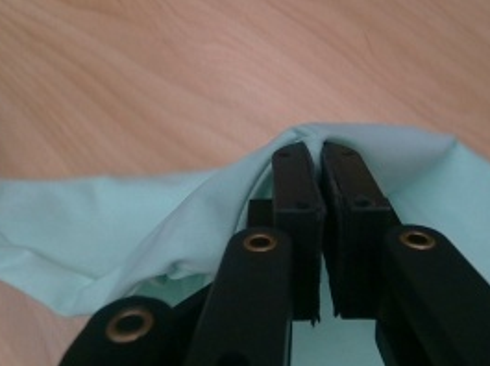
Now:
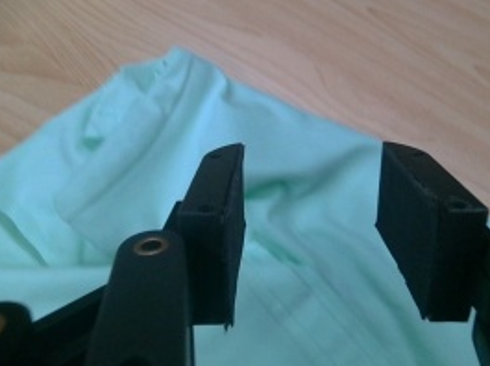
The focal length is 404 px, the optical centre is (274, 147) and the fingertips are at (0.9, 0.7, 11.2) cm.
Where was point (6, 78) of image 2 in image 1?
[71, 12]
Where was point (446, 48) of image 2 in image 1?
[487, 31]
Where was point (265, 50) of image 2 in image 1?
[317, 13]
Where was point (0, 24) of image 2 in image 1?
out of view
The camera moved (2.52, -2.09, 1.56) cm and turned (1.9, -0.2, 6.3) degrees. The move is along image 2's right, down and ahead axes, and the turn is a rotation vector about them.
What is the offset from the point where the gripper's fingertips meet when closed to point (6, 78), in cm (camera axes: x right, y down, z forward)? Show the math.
Match in image 1: (71, 12)
Lens distortion: small
With the camera's turn undone = (71, 12) rotated by (-1.9, 0.2, -6.3) degrees = (62, 50)
Disparity in x = 62 - 6 = 56 px
Pixels from centre = 62 - 274 = -212 px
Depth = (focal length × move right - pixels from centre × move ahead) / disparity = (404 × 2.52 - (-212) × 1.56) / 56 = (1018.08 - (-330.72)) / 56 = 1348.8 / 56 = 24.1 cm
Right of the camera ≈ -16.2 cm
Down from the camera ≈ -4.2 cm
Offset = (right, down, depth) - fingertips = (-16.2, -4.2, 24.1) - (0.9, 0.7, 11.2) = (-17.1, -4.9, 12.9) cm
Would the fingertips close on that exact spot? no
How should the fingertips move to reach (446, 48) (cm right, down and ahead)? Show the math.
Match in image 1: (487, 31)
Lens distortion: small
With the camera's turn undone = (487, 31) rotated by (-1.9, 0.2, -6.3) degrees = (474, 23)
Disparity in x = 474 - 446 = 28 px
Pixels from centre = 474 - 274 = 200 px
Depth = (focal length × move right - pixels from centre × move ahead) / disparity = (404 × 2.52 - 200 × 1.56) / 28 = (1018.08 - 312) / 28 = 706.08 / 28 = 25.2 cm
Right of the camera = (x - centre x) × depth / focal length = (446 - 274) × 25.2 / 404 = 10.7 cm
Down from the camera = (y - centre y) × depth / focal length = (48 - 147) × 25.2 / 404 = -6.2 cm
Offset = (right, down, depth) - fingertips = (10.7, -6.2, 25.2) - (0.9, 0.7, 11.2) = (9.8, -6.9, 14.0) cm
Would the fingertips close on that exact spot? no
